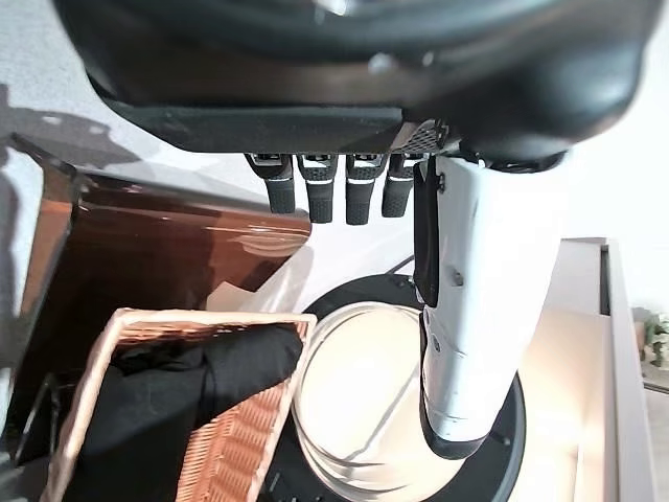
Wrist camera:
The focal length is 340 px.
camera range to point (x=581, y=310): 0.97 m
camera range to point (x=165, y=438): 0.28 m
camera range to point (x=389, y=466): 0.44 m
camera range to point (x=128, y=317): 0.25 m
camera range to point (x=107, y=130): 0.56 m
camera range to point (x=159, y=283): 0.40 m
